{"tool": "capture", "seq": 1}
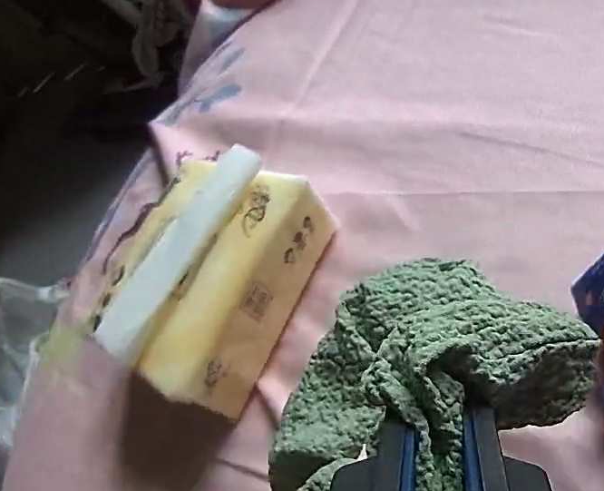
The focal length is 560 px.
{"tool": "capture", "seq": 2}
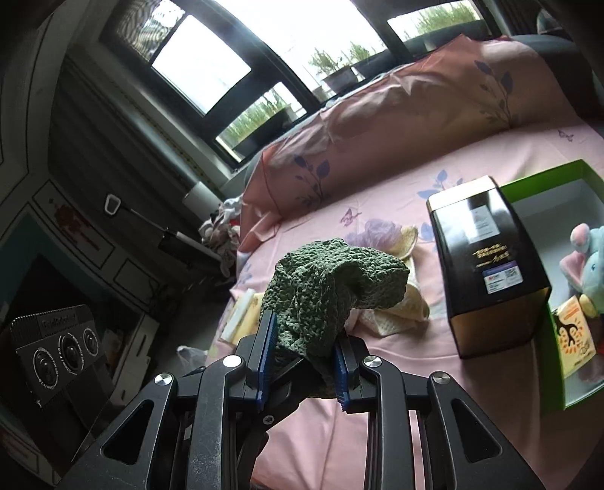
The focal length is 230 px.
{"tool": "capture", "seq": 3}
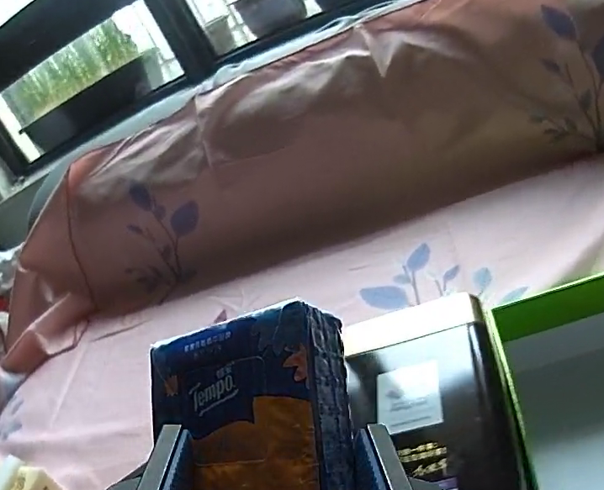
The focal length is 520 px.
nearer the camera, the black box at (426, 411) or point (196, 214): the black box at (426, 411)
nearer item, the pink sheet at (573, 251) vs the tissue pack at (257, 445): the tissue pack
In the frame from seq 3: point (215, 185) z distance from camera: 66.2 cm
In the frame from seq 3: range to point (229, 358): 11.6 cm
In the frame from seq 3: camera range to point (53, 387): 60.8 cm
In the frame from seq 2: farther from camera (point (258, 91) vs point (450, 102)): point (258, 91)
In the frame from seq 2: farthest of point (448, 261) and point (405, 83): point (405, 83)
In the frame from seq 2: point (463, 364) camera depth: 19.1 cm
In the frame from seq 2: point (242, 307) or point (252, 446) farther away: point (242, 307)
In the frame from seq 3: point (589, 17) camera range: 49.7 cm
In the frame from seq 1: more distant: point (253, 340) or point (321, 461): point (253, 340)
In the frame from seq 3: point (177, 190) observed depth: 67.7 cm
